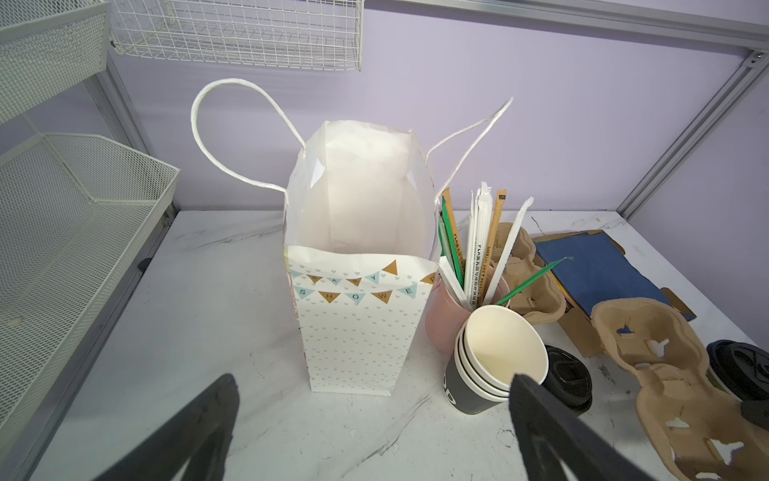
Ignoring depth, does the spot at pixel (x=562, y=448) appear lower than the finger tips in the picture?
yes
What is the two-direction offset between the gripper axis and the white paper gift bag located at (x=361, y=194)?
left 25 mm, down 41 mm
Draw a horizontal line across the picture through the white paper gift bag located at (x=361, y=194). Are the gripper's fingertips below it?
yes
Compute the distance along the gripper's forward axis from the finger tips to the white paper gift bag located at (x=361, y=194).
325 mm
